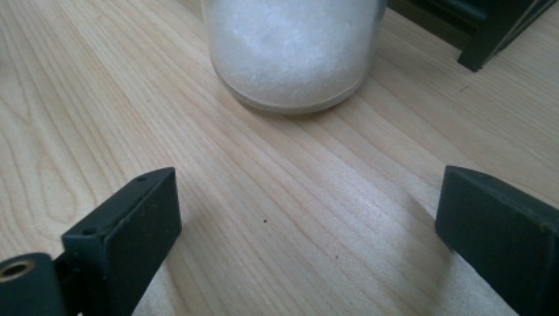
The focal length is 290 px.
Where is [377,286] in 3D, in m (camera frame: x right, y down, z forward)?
(0.037, 0.048, 0.107)

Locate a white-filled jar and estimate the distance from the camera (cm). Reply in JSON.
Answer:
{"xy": [294, 45], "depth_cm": 11.3}

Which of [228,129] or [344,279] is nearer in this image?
[344,279]

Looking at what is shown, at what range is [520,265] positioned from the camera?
63mm

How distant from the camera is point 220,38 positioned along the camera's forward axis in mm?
125

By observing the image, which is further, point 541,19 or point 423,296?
point 541,19

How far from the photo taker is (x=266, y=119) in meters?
0.146

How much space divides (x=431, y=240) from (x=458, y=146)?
50 mm

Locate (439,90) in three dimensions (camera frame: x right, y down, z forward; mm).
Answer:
(86, -37, 154)

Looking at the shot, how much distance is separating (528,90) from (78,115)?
0.779 ft

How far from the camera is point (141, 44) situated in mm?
173

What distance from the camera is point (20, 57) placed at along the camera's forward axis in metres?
0.168

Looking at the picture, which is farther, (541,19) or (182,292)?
(541,19)

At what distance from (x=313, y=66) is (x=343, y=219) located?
6.5 cm

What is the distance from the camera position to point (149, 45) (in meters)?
0.173

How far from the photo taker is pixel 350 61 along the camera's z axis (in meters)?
0.123

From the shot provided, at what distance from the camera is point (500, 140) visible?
0.452 feet

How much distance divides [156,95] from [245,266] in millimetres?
102
